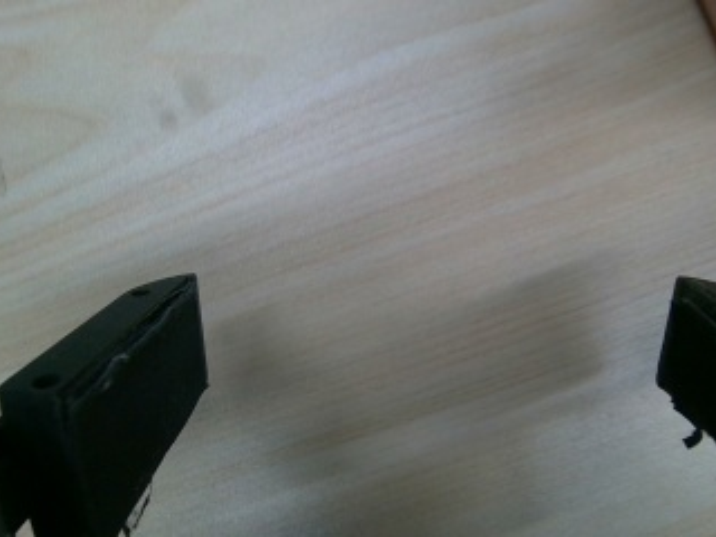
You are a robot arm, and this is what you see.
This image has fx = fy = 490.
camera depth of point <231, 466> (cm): 11.4
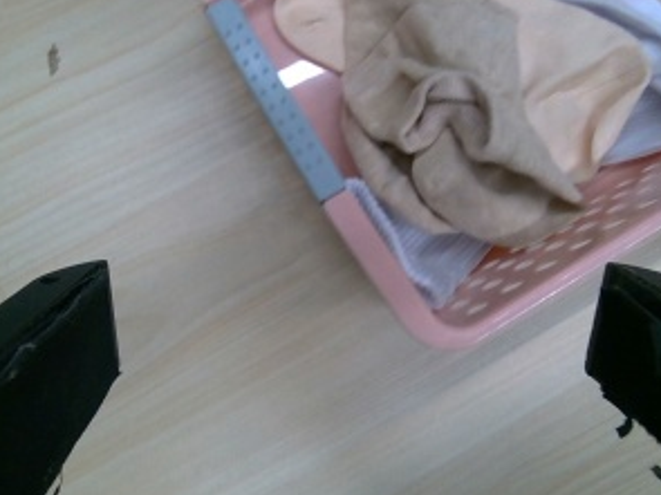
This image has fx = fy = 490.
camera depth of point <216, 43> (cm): 25.3
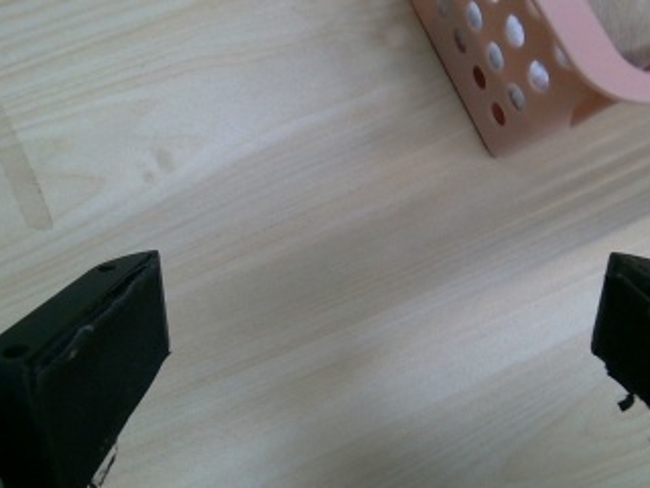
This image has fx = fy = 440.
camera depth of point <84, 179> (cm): 17.6
